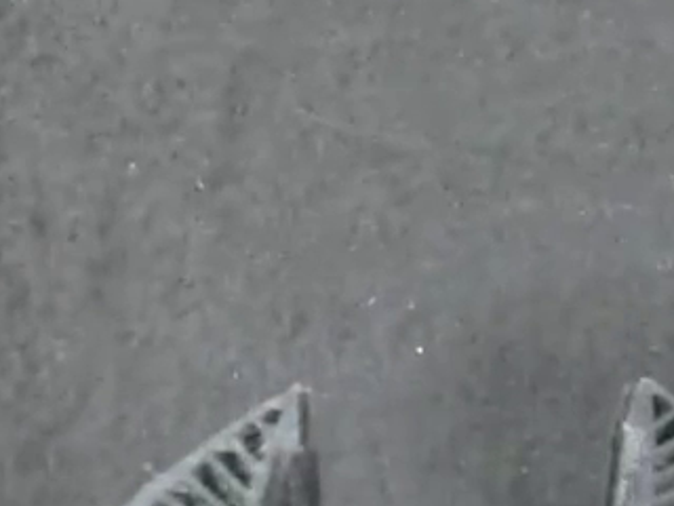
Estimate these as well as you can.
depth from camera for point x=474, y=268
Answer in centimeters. Relative to the camera, point x=474, y=268 sits at a depth of 16.3 centimeters.
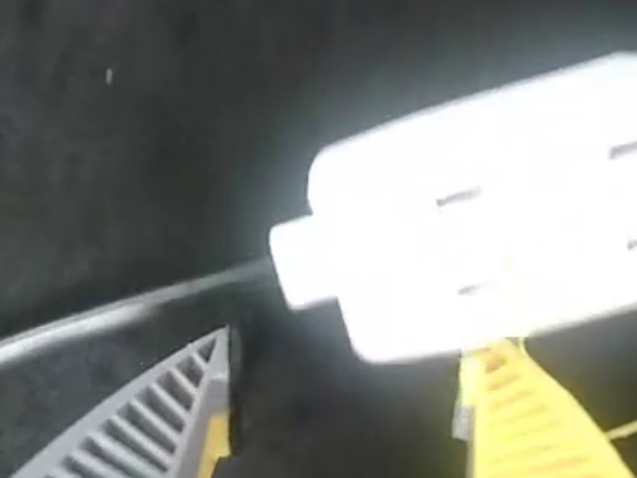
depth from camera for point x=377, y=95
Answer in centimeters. Relative to the camera, point x=377, y=95 sits at a depth of 12.6 centimeters.
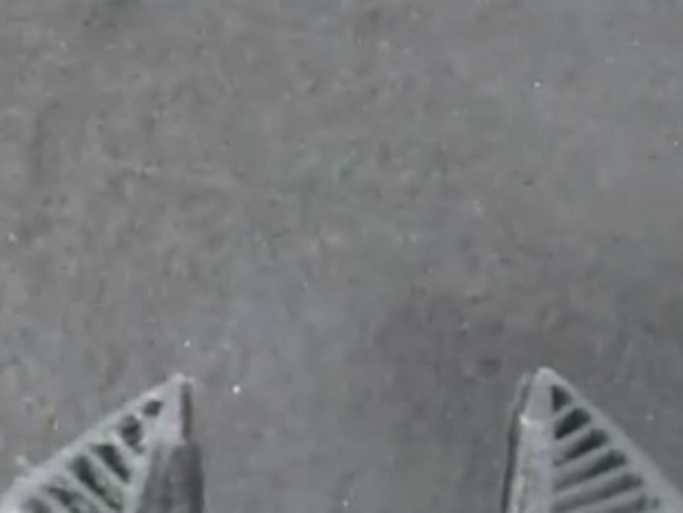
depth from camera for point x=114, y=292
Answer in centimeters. Relative to the camera, point x=114, y=292 sits at a depth of 17.8 centimeters.
